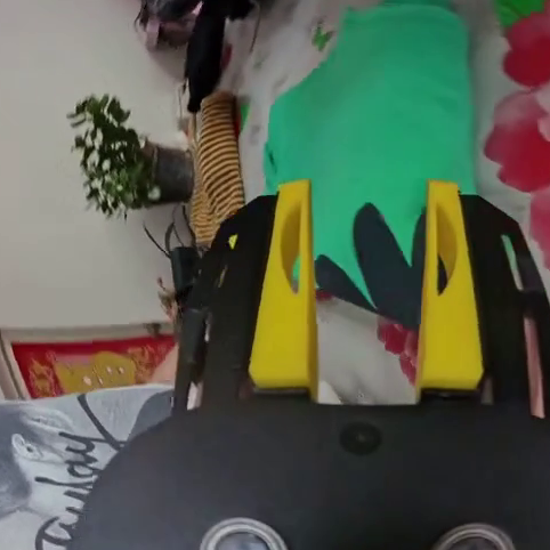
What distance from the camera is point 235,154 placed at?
1.917 ft

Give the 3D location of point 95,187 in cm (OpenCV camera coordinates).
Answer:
(-56.9, -23.4, 91.9)

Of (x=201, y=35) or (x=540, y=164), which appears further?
(x=201, y=35)

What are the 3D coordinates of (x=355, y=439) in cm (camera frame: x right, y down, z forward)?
(1.3, 3.0, 5.4)

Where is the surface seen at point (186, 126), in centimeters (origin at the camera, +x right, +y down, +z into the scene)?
(-37.6, -56.6, 118.6)

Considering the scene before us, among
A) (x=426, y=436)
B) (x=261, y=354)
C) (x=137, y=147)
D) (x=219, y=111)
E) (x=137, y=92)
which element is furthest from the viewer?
(x=137, y=92)

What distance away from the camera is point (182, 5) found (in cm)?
38.2

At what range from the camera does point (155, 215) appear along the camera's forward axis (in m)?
1.30

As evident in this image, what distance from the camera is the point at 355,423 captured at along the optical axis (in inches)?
2.10

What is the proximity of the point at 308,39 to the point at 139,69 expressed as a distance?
1116 mm

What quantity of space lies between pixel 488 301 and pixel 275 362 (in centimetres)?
5.2

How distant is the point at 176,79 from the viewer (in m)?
1.17

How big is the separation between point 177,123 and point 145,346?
117.0cm

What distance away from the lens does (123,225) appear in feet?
4.26

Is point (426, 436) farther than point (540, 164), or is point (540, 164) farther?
point (540, 164)

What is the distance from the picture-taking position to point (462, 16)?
143 millimetres

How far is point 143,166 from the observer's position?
85.3 centimetres

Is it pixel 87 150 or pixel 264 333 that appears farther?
pixel 87 150

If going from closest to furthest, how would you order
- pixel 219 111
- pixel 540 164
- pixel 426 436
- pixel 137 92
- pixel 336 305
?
pixel 426 436, pixel 540 164, pixel 336 305, pixel 219 111, pixel 137 92

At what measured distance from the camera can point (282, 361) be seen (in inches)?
2.83

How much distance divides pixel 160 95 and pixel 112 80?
0.21m

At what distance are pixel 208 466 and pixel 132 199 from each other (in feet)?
2.93

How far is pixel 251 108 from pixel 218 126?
0.09m
